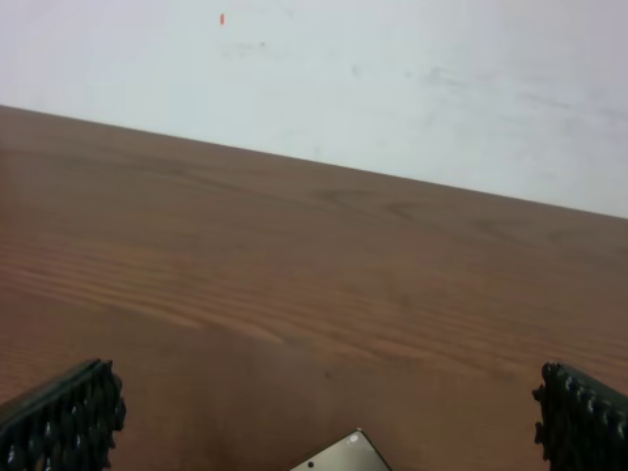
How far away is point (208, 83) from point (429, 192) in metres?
0.335

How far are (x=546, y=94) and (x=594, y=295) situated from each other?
0.269 metres

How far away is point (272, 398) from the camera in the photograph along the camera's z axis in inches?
10.97

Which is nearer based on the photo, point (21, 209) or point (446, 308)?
point (446, 308)

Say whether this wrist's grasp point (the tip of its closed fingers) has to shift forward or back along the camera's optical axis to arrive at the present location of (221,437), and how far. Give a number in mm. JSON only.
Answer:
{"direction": "forward", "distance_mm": 158}

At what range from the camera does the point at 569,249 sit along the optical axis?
19.74 inches

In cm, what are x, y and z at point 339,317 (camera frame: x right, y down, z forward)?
(2.2, 6.7, 35.1)

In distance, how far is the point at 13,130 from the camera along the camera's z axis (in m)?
0.571

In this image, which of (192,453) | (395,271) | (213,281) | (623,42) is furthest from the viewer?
(623,42)

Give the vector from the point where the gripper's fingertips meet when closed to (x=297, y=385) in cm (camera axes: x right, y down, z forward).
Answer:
(-1.5, 6.8, 19.5)

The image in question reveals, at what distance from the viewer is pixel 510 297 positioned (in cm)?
40.3

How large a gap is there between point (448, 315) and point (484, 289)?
6.5cm

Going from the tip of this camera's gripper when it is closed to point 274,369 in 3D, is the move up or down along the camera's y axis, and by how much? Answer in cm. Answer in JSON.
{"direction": "down", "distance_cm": 6.0}

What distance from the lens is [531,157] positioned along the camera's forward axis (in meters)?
0.577

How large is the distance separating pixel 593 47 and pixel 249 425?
0.569 metres

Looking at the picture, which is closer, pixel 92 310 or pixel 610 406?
pixel 610 406

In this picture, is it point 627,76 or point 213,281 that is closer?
point 213,281

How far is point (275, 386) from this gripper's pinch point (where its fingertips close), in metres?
0.206

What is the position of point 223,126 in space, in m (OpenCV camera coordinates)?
(-0.127, -0.153, 0.606)

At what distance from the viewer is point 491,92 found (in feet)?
1.768

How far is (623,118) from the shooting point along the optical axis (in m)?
0.536

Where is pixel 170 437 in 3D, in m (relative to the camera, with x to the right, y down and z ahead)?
(-0.082, 0.117, 0.249)

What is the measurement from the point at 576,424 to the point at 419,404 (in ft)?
0.737

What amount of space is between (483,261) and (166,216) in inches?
13.30

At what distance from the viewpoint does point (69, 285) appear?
1.123ft

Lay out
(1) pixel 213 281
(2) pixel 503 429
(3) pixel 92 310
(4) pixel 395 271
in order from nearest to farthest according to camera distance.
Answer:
(2) pixel 503 429 < (3) pixel 92 310 < (1) pixel 213 281 < (4) pixel 395 271

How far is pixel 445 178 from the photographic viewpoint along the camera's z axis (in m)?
0.607
